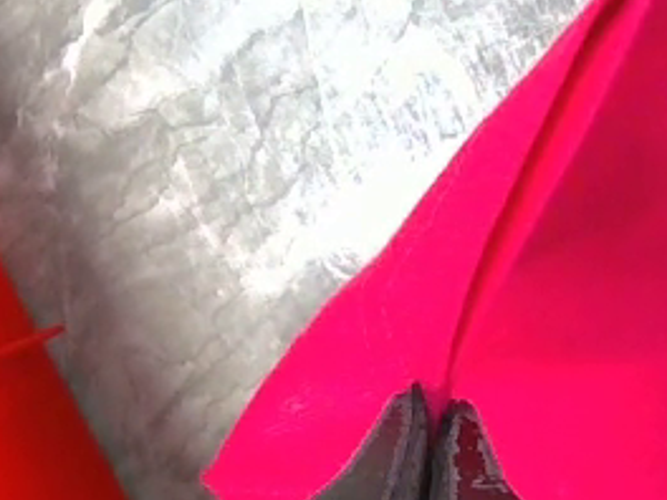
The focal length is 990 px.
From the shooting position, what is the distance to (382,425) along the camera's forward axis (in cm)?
12.9

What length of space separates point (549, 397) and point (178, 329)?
93mm

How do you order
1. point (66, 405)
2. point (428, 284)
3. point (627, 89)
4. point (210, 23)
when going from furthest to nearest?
point (66, 405)
point (210, 23)
point (428, 284)
point (627, 89)

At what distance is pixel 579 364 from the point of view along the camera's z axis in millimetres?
197

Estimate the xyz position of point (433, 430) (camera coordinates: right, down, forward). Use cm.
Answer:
(1.3, 2.4, 12.9)

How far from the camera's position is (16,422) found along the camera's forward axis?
0.749ft

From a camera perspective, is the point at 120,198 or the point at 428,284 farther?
the point at 120,198

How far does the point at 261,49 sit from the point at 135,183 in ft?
0.15

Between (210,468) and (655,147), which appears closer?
(655,147)

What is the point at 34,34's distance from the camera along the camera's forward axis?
24.4 centimetres

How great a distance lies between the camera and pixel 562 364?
19.8 cm

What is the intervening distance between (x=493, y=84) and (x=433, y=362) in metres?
0.06

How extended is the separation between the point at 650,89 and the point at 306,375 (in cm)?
9.3

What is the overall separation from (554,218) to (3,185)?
138mm

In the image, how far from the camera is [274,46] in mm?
222

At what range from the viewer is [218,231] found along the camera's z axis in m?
0.23

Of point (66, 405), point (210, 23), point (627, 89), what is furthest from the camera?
point (66, 405)

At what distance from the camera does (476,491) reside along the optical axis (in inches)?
4.02

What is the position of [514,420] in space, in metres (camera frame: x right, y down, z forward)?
(0.038, 0.036, 0.202)

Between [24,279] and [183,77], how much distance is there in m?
0.07

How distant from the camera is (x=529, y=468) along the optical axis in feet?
0.67

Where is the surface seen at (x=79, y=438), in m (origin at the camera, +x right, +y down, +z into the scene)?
(-0.061, 0.046, 0.249)

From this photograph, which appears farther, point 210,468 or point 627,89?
point 210,468
